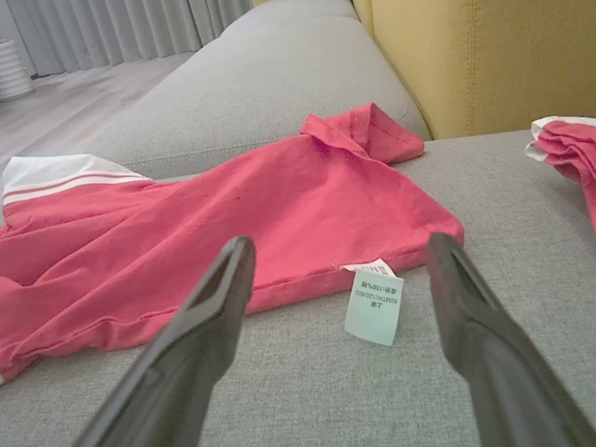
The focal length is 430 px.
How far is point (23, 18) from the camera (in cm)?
343.8
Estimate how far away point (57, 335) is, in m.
0.221
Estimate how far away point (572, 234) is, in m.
0.263
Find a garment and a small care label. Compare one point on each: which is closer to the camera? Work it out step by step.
Garment: at (195, 233), depth ≈ 26.5 cm
Small care label: at (375, 301), depth ≈ 20.7 cm
Comparison: 20.7 < 26.5
Closer to the camera: small care label
